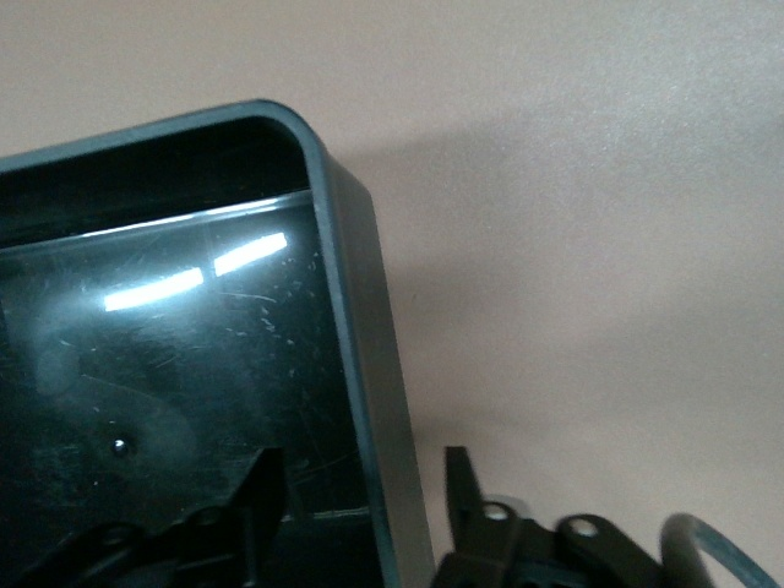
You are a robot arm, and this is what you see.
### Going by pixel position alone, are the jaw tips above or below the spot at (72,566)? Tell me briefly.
The jaw tips appear above the spot at (72,566) in the photo.

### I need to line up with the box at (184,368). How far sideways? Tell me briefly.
The off-center distance of the box at (184,368) from the gripper centerline is 9.0cm left.

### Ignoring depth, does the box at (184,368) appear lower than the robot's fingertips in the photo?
No.

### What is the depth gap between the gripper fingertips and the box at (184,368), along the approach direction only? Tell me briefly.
For the fingertips to be even with the box at (184,368), the arm must advance 6.6cm.

